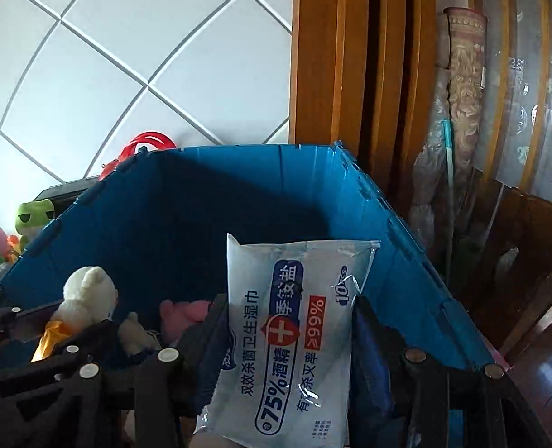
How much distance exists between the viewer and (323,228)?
53.1cm

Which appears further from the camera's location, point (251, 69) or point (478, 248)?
point (478, 248)

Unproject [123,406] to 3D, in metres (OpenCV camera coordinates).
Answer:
(-0.046, 0.054, 0.061)

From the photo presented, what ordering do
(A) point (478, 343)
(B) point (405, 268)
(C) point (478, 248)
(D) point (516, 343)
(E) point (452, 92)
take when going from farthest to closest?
(C) point (478, 248), (E) point (452, 92), (D) point (516, 343), (B) point (405, 268), (A) point (478, 343)

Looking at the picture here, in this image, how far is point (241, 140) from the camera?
0.86 meters

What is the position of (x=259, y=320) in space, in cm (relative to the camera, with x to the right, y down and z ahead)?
(-0.7, 3.9, 10.9)

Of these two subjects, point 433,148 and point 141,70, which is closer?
point 141,70

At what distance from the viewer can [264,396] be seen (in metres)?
0.10

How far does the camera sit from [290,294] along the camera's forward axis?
10.9 centimetres

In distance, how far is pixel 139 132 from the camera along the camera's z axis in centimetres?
74.8

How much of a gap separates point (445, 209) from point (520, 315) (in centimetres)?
54.9

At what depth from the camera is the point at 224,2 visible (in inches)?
24.32

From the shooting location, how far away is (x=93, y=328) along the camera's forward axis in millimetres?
122

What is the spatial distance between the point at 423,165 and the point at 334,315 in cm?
97.3

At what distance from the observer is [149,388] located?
58 mm

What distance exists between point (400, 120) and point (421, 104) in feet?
0.33

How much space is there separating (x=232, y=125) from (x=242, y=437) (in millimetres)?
838

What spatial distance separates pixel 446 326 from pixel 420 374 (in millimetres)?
112

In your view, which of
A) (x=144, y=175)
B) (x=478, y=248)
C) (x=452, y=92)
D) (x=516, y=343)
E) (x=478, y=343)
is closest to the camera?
(x=478, y=343)

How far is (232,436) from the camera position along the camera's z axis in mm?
100

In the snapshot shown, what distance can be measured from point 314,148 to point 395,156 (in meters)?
0.53

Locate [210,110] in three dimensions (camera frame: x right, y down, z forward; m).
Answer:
(-0.200, -0.343, 0.782)

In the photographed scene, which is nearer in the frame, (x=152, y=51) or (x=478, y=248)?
(x=152, y=51)
